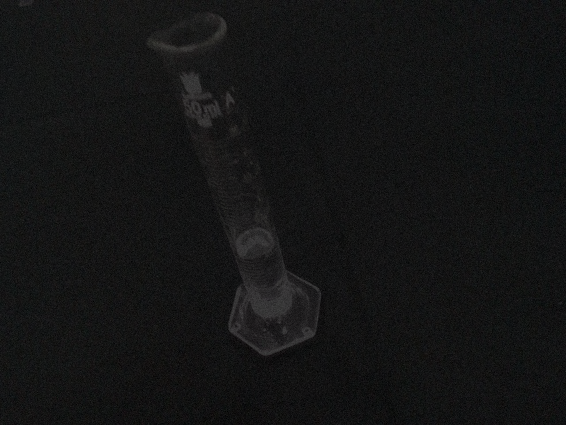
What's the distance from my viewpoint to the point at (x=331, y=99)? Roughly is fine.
50 cm
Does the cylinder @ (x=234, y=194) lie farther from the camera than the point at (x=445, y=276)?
No
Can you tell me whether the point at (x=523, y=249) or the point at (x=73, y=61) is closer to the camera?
The point at (x=523, y=249)
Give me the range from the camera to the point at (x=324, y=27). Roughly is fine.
59 cm
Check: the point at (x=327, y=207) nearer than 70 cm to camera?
Yes
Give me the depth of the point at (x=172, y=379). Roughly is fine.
33 cm
